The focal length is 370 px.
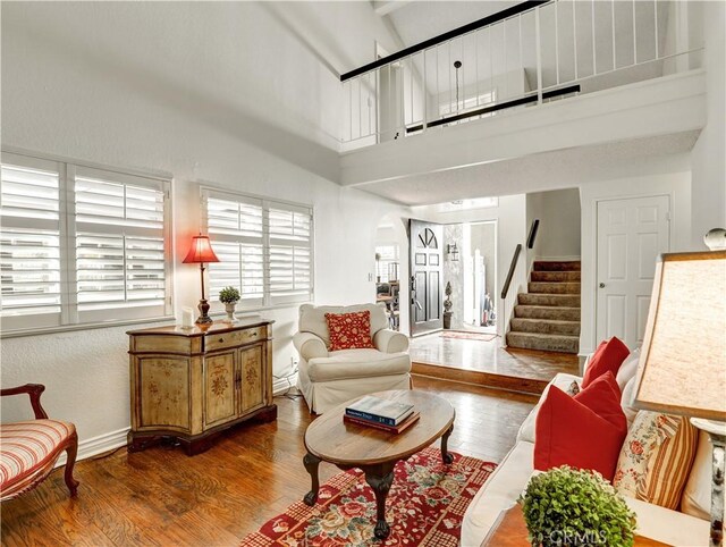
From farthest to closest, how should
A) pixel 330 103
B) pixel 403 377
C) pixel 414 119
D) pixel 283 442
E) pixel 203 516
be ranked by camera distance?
1. pixel 414 119
2. pixel 330 103
3. pixel 403 377
4. pixel 283 442
5. pixel 203 516

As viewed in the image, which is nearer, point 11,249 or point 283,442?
point 11,249

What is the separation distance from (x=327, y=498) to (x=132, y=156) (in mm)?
2805

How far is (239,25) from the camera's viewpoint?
12.2 ft

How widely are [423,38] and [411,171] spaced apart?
3403mm

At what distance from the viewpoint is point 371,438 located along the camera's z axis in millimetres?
1955

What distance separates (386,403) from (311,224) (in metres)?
2.74

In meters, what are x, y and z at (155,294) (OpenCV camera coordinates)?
(-1.70, 0.17, 3.06)

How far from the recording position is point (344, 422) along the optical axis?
216 cm

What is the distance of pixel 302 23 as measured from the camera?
4.40m

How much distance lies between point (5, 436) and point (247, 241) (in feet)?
7.54

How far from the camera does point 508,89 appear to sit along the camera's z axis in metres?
6.61

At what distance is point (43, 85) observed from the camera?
8.06 feet

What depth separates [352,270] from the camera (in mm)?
5172

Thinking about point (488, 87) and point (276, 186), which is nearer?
point (276, 186)

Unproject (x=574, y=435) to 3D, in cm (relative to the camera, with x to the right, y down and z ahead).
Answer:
(76, 58, 133)

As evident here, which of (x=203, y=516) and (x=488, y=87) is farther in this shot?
(x=488, y=87)

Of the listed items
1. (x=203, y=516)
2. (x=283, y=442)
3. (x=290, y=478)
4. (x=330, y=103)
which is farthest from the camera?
(x=330, y=103)

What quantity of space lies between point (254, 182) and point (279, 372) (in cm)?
204

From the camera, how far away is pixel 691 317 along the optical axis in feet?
2.28

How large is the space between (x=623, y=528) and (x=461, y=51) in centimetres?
704

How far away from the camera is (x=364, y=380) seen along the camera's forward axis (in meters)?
3.44

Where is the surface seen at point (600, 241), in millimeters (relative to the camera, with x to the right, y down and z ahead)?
(3098, -421, 4871)
